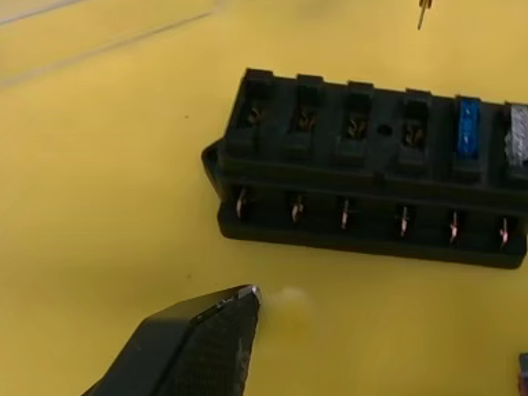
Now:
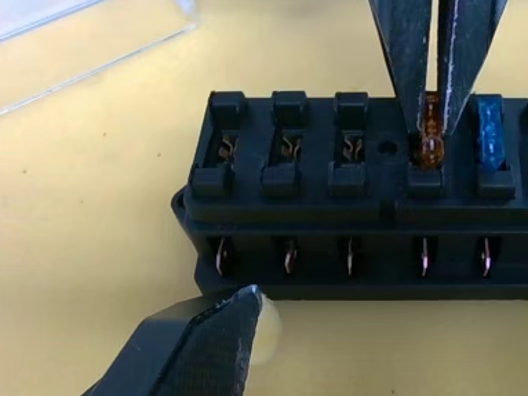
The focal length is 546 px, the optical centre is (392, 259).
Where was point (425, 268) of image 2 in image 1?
[403, 230]
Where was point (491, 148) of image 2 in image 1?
[466, 140]
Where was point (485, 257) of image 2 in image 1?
[453, 227]
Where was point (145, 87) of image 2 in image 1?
[176, 58]
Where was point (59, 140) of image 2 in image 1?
[99, 96]
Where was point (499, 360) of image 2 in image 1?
[457, 306]
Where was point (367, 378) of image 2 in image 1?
[351, 311]
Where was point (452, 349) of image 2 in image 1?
[421, 295]
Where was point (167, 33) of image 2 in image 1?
[197, 13]
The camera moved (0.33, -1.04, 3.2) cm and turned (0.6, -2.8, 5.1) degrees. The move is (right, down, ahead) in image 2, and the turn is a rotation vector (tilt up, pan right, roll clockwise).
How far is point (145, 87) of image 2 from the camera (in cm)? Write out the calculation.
Match in image 1: (176, 58)
Lens distortion: small
With the camera's turn undone = (176, 58) rotated by (-0.6, 2.8, -5.1) degrees = (191, 86)
Shift in x = 191 − 145 = 46 px
Pixels from centre = 191 − 392 = -201 px
Depth = (focal length × move right − pixels from centre × move ahead) ÷ shift = (546 × 0.33 − (-201) × 3.2) ÷ 46 = (180.18 − (-643.2)) ÷ 46 = 823.38 ÷ 46 = 17.9 cm
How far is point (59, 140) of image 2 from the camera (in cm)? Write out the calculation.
Match in image 1: (99, 96)
Lens distortion: small
With the camera's turn undone = (99, 96) rotated by (-0.6, 2.8, -5.1) degrees = (121, 131)
Shift in x = 121 − 59 = 62 px
Pixels from centre = 121 − 392 = -271 px
Depth = (focal length × move right − pixels from centre × move ahead) ÷ shift = (546 × 0.33 − (-271) × 3.2) ÷ 62 = (180.18 − (-867.2)) ÷ 62 = 1047.38 ÷ 62 = 16.9 cm
